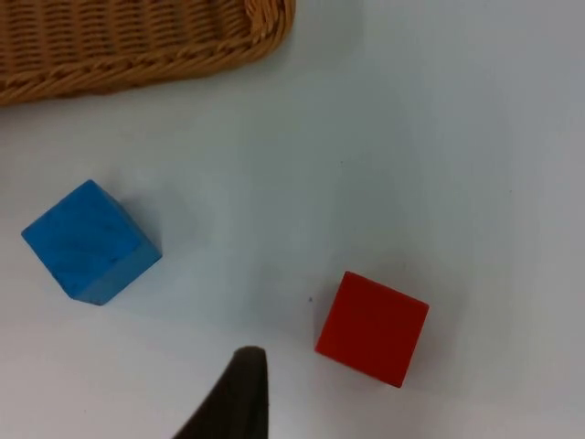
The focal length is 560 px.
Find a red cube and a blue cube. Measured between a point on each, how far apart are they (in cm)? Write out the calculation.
Red cube: at (372, 328), depth ≈ 29.0 cm
Blue cube: at (90, 241), depth ≈ 31.0 cm
Difference in the image plane ≈ 16.0 cm
Depth difference = 31.0 - 29.0 = 2.0 cm
Straight-line distance = sqrt(difference in the image plane^2 + depth difference^2) = sqrt(16.0^2 + 2.0^2) = 16.1 cm
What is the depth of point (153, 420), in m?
0.336
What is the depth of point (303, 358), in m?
0.340
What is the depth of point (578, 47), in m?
0.380
